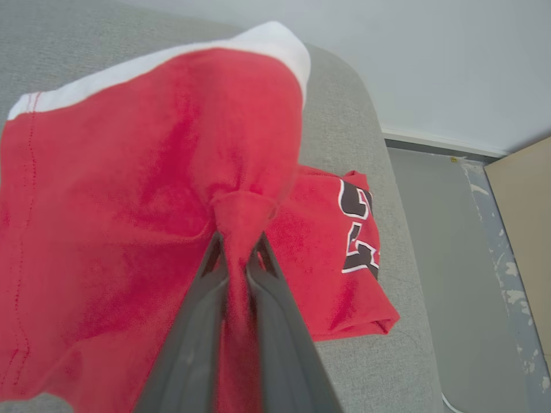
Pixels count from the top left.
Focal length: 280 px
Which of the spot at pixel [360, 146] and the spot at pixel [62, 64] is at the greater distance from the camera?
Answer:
the spot at pixel [360, 146]
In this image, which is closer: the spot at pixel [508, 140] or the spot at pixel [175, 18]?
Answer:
the spot at pixel [175, 18]
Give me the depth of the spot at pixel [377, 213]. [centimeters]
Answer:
about 29.0 centimeters
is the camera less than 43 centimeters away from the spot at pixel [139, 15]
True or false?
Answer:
true
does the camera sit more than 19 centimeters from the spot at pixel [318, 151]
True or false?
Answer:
true
